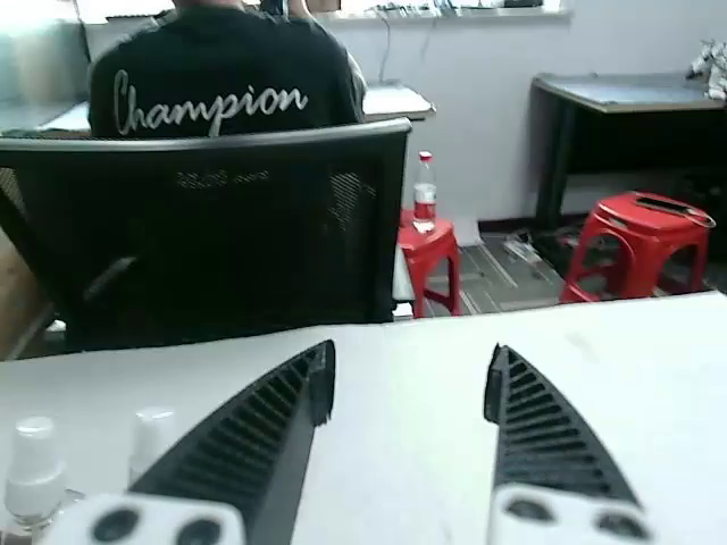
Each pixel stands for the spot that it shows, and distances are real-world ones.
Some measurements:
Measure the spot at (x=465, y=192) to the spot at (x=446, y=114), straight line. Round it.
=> Taking depth into account, the spot at (x=465, y=192) and the spot at (x=446, y=114) are 35 centimeters apart.
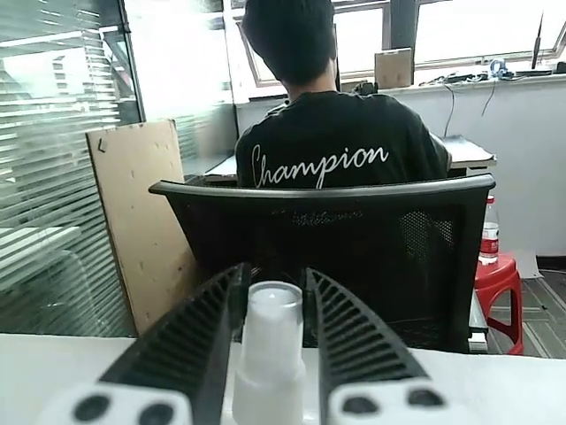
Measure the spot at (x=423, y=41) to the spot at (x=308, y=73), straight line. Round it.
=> Taking depth into account, the spot at (x=423, y=41) and the spot at (x=308, y=73) are 159 centimeters apart.
